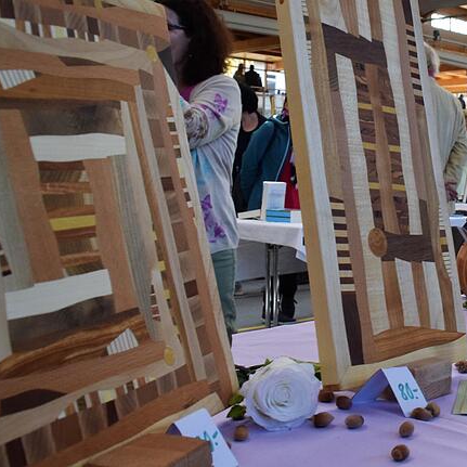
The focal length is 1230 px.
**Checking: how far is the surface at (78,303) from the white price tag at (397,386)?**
1.3 ft

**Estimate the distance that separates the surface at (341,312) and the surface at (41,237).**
1.2 ft

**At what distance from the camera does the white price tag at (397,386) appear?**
4.4 ft

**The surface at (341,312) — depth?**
4.3 ft

